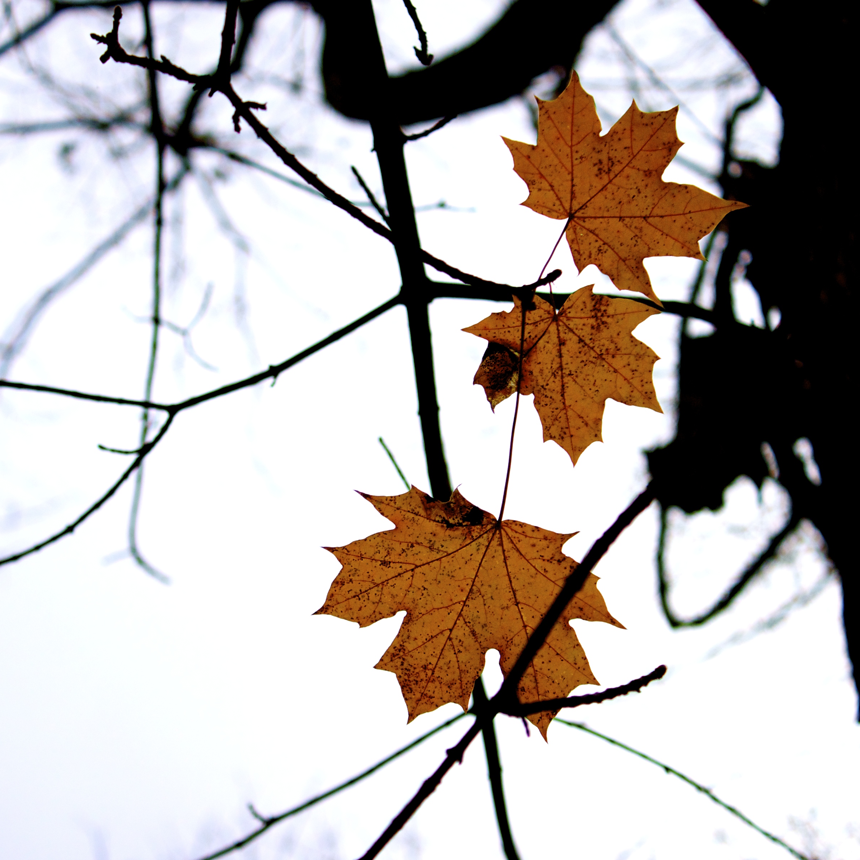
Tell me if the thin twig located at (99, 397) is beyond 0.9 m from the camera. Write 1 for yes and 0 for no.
0
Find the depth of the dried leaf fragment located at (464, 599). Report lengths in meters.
approximately 0.376 m
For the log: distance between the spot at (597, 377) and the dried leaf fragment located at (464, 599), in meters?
approximately 0.102 m
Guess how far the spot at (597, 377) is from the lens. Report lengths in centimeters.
approximately 36.8 cm
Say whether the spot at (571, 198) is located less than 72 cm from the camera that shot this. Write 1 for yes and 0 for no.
1
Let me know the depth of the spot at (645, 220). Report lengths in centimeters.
approximately 35.4 cm
